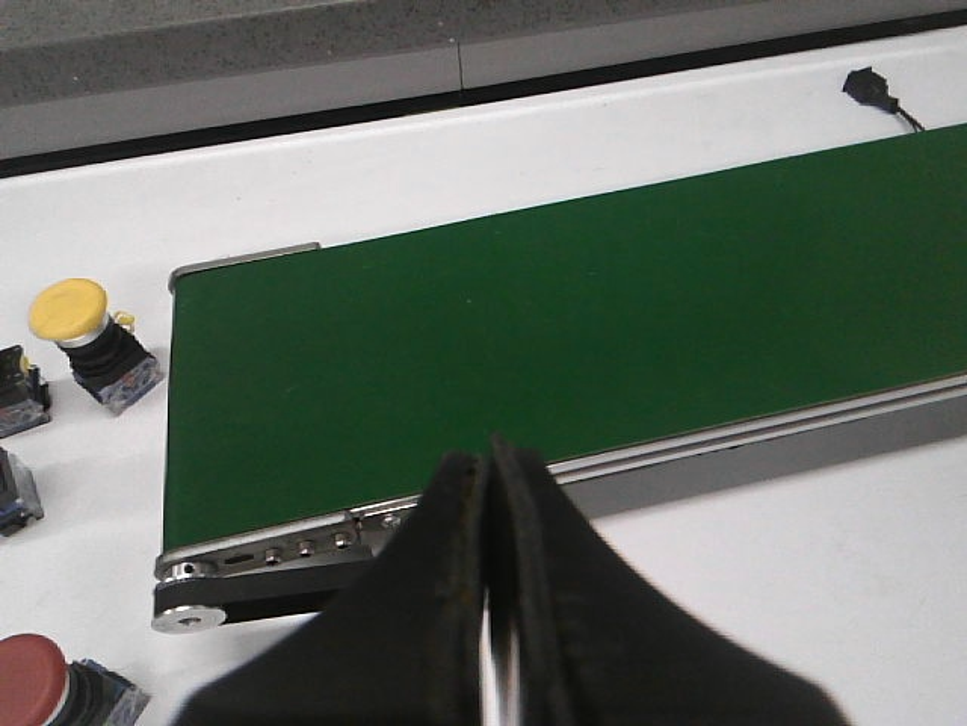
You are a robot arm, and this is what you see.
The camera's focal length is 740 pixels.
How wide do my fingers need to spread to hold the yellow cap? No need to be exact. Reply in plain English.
It measures about 0.04 m.
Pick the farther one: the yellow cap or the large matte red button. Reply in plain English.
Farther: the yellow cap
